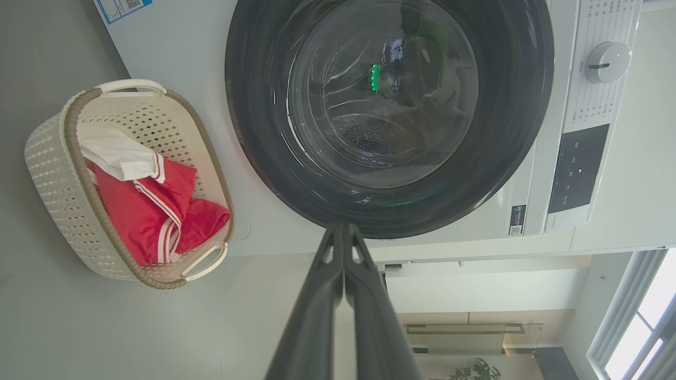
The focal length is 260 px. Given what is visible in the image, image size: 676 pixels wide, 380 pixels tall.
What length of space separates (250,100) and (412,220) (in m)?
0.330

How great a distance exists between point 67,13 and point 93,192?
12.18 inches

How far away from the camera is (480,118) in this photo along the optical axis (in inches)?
15.67

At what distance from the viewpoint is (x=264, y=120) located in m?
0.421

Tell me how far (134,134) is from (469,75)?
1.711ft

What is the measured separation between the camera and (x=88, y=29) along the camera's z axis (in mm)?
379

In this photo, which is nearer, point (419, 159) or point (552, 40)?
point (552, 40)

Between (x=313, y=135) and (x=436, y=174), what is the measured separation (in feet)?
0.746

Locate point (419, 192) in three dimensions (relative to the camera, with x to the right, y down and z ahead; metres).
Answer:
(0.139, -0.015, 0.453)

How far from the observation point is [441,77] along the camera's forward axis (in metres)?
0.408

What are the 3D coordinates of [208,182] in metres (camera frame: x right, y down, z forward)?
(-0.244, -0.035, 0.475)

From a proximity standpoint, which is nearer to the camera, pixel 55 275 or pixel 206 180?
pixel 55 275

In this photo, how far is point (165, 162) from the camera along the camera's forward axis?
39.6 cm

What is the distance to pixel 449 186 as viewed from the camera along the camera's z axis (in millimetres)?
430

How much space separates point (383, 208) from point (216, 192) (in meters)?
0.310

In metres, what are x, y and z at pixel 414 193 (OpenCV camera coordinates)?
(0.131, -0.013, 0.454)

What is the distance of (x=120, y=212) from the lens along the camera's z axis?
1.107ft

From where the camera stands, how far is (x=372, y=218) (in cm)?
45.5

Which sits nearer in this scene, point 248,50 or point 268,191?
point 248,50

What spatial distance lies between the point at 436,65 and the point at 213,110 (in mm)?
382

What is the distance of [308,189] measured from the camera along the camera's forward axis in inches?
18.09
